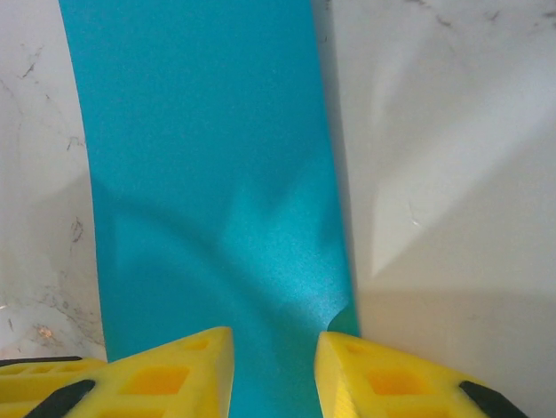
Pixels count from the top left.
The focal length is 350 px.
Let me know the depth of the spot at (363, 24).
~7.3 cm.
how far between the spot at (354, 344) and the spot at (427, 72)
~6.0 cm.
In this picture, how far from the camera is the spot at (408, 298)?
~7.8 cm.
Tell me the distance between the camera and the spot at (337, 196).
~8.2 cm.
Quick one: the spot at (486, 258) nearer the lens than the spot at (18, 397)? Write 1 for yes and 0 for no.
1
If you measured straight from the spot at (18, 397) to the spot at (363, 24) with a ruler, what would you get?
~16.8 cm.
